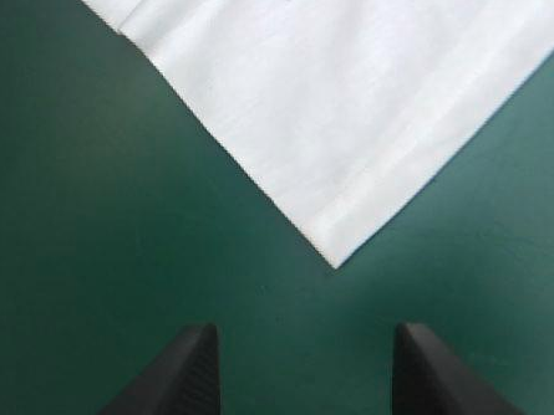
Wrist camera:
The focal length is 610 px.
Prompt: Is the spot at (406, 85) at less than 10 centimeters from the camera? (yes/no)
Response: no

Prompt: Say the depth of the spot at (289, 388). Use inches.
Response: 9.1 inches

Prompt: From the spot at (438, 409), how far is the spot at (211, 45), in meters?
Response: 0.191 meters

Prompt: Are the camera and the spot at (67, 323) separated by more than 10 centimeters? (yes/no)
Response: yes

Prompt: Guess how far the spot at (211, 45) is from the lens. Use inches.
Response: 9.7 inches

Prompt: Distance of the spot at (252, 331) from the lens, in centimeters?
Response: 23.8 centimeters

